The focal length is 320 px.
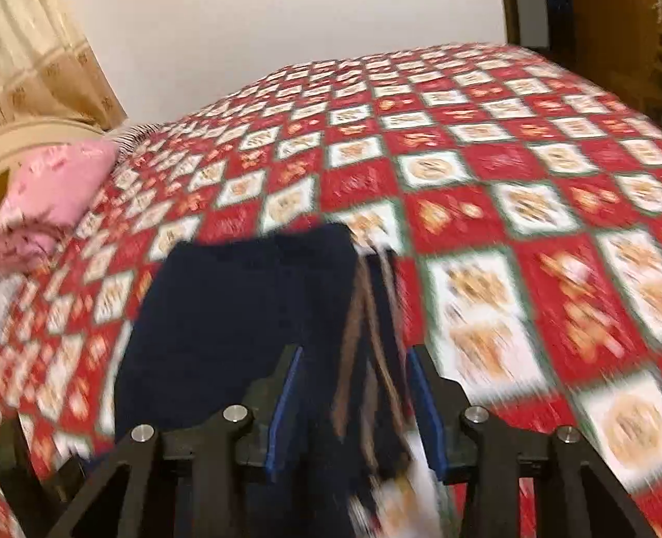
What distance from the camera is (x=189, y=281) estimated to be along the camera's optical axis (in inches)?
11.45

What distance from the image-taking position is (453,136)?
0.41m

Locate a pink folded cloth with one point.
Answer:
(54,193)

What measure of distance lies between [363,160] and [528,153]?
0.756 feet

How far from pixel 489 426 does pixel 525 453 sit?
1.3cm

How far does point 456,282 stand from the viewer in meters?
0.26

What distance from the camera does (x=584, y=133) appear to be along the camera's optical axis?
0.35 m

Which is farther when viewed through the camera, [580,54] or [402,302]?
[580,54]

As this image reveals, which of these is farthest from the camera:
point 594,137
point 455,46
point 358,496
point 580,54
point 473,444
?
point 580,54

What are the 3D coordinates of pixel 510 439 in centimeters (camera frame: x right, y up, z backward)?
(4.3, -4.2, -6.0)

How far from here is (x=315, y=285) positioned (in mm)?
255

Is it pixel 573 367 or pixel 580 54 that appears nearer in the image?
pixel 573 367

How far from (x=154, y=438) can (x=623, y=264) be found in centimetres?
36.0

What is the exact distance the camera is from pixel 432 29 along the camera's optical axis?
4.847ft

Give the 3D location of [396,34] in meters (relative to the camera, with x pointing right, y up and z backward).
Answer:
(0.369, 1.418, -1.508)

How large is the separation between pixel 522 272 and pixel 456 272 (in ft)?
0.20

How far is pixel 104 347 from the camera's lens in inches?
13.18

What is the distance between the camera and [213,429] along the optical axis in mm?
69

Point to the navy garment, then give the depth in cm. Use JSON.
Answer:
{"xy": [241, 318], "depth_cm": 25.2}
